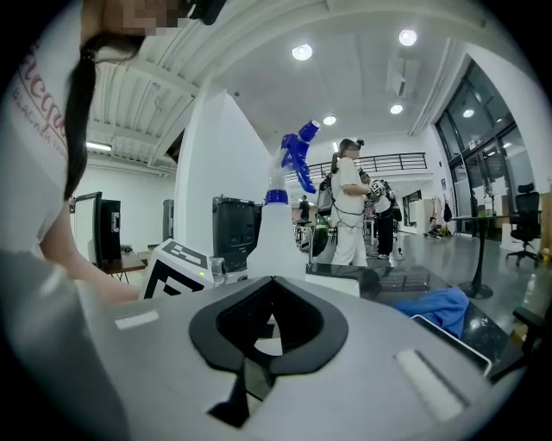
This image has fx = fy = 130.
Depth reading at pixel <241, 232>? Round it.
Around 1.5 meters.
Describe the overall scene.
This is a wide fisheye view of a bright indoor workspace with white walls, a high ceiling with round lights, and tall windows on the right. A spray bottle stands close to the camera behind a dark gripper, and a person in a white shirt leans in on the left. More people stand in the background, near an upper railing and some office furniture.
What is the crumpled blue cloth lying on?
A dark, shiny tabletop.
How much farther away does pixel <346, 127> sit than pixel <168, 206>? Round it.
Around 3.5 meters.
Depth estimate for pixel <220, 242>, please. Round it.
Around 1.3 meters.
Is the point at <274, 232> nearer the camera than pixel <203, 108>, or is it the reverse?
The point at <274, 232>.
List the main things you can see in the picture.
A spray bottle with a blue trigger, a blue cloth, a black gripper, a black case, a device with a black and white marker, several people, an office chair, a tall round table, a railing, windows and ceiling lights.
